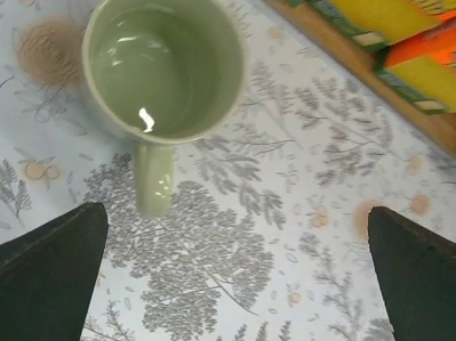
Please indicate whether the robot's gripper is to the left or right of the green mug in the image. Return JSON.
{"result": "right"}
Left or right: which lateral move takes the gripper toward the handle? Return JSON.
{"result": "left"}
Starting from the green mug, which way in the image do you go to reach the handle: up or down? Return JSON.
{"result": "down"}
